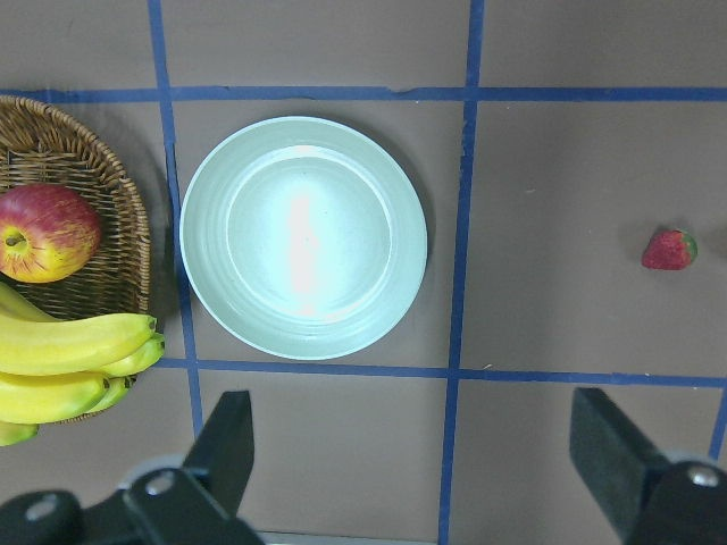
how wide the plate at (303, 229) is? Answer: 0.196 meters.
